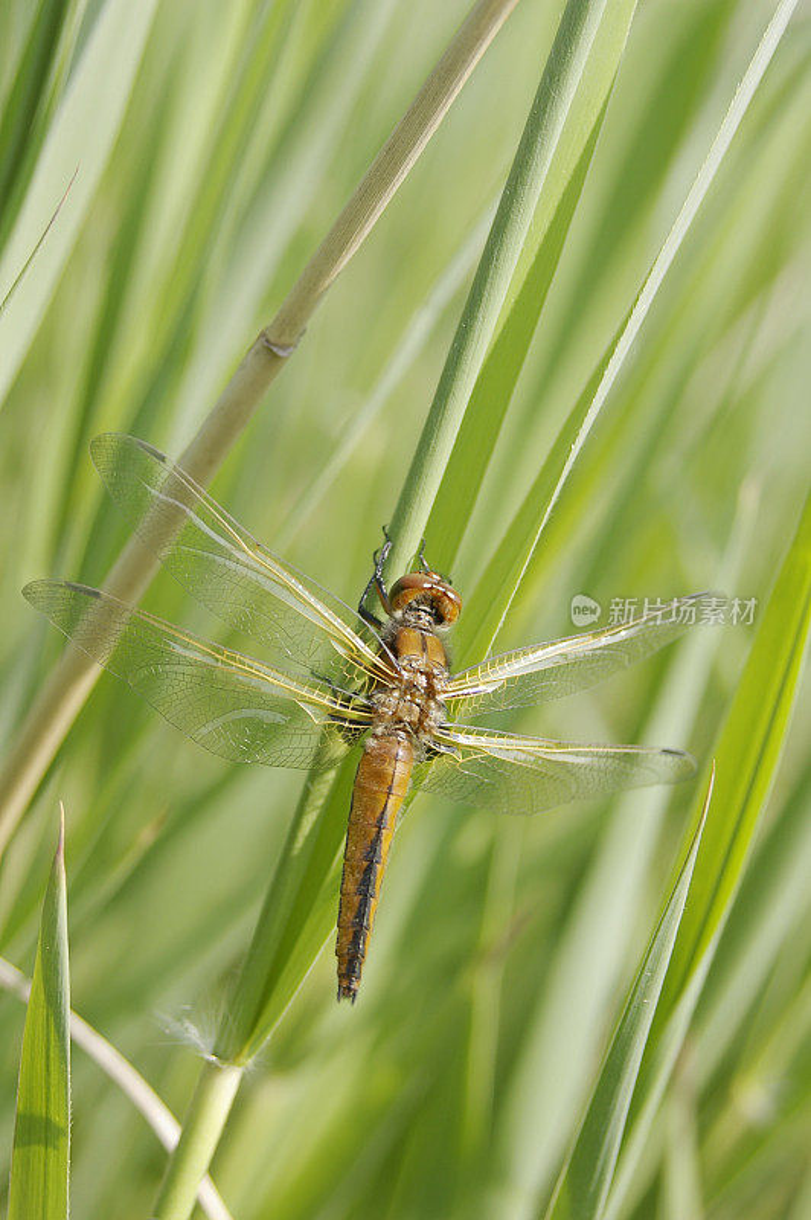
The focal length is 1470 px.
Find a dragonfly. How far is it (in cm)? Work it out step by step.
Pixel: (348, 676)
Endpoints: (28, 584), (686, 776)
Size in pixels = √((686 − 28)² + (776 − 584)²) = 685 px
Physical size ≈ 6.8 cm
Distance = focal length × physical size ÷ size in pixels = 1470 × 6.8 ÷ 685 = 14.6 cm
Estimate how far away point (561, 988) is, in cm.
15.7
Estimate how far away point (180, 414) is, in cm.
16.2
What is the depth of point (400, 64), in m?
0.186
